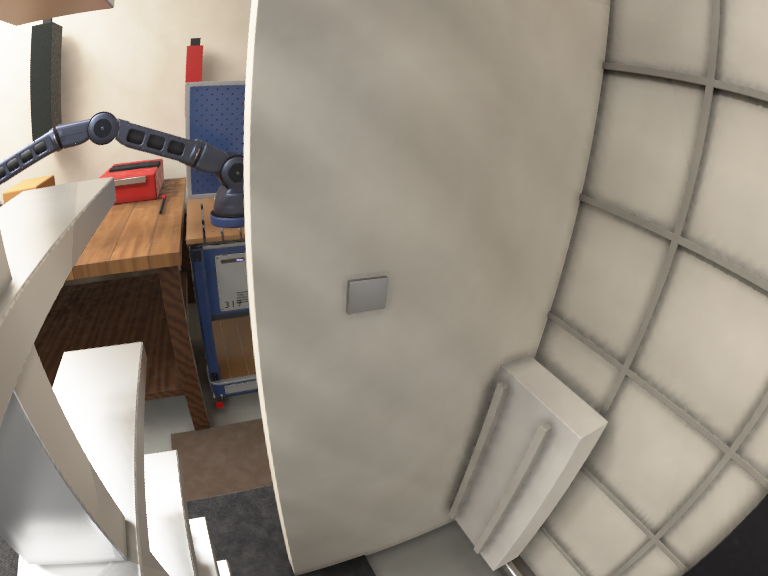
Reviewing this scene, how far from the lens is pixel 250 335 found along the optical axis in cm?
198.8

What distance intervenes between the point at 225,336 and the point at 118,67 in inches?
71.25

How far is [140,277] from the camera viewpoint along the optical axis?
88.92 inches

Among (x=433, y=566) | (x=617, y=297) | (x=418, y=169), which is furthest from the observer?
(x=433, y=566)

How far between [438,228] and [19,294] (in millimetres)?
609

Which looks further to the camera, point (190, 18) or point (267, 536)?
point (190, 18)

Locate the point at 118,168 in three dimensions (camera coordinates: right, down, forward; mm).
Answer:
(-1391, -626, 1698)

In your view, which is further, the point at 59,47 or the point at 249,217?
the point at 59,47

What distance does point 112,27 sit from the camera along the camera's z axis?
1.66 m

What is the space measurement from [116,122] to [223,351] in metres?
1.18

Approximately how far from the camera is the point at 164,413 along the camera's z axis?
63.22 inches

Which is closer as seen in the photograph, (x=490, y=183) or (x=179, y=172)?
(x=490, y=183)

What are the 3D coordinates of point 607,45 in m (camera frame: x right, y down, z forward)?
(0.478, -0.519, 0.647)

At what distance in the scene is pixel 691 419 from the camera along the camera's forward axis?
0.58m

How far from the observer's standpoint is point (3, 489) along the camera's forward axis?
4.57 inches

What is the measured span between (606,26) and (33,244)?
95.9cm

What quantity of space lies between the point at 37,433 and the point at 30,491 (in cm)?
4.7

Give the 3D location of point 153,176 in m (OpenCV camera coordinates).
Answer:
(-1.119, -0.541, 1.657)

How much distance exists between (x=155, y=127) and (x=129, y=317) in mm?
1206

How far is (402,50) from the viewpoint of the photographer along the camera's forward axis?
1.621 feet

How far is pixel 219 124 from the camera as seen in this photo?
1.69 metres

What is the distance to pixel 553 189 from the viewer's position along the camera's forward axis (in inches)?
29.36

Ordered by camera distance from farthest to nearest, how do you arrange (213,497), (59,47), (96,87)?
1. (96,87)
2. (59,47)
3. (213,497)
